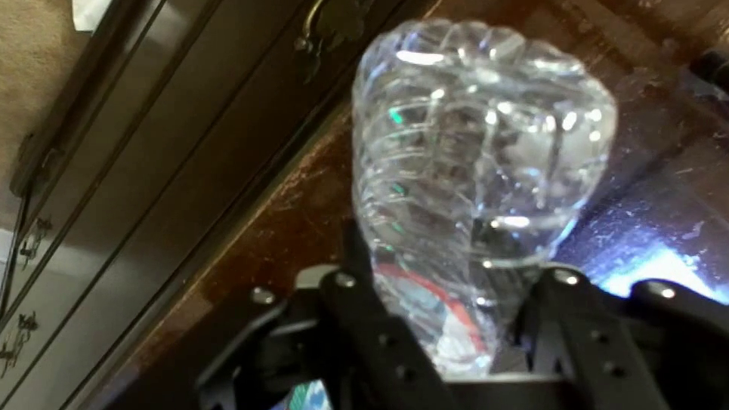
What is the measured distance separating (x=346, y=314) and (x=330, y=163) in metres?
0.179

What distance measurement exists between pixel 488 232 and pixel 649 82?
8.85 inches

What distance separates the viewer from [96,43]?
84.9 cm

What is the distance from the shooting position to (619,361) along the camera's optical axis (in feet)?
0.312

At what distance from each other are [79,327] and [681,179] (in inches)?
19.00

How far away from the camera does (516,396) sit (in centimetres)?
9.5

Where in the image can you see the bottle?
(477, 149)

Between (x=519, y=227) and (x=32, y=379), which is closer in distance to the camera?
(x=519, y=227)

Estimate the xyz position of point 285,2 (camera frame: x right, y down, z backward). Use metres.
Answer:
(-0.058, -0.149, -0.399)

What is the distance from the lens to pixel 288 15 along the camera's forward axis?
386mm

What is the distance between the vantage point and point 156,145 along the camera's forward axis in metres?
0.505

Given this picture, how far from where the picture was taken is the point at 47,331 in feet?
1.790

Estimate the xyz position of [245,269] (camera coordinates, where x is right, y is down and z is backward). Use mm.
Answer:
(-69, 37, -318)

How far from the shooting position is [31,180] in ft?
3.093

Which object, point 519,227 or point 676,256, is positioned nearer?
point 519,227

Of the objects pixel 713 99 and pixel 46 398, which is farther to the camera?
pixel 46 398

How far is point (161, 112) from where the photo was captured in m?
0.532

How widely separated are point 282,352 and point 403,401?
4.1cm
